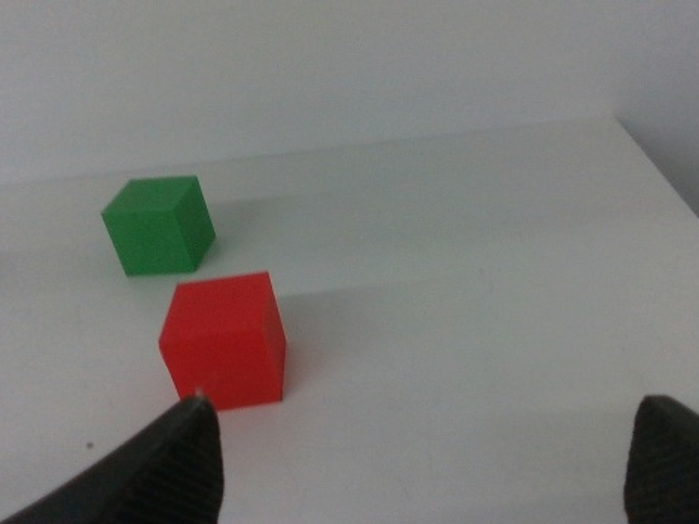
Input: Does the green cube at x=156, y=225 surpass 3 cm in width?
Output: Yes.
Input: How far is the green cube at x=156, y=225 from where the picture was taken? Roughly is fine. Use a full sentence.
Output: The green cube at x=156, y=225 lies at roughly 45 cm from the camera.
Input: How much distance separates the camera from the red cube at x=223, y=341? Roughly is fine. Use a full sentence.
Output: The distance between the lens and the red cube at x=223, y=341 is 32 cm.
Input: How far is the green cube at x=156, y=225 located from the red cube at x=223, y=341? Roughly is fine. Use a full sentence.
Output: A string stretched from the green cube at x=156, y=225 to the red cube at x=223, y=341 would measure 16 cm.
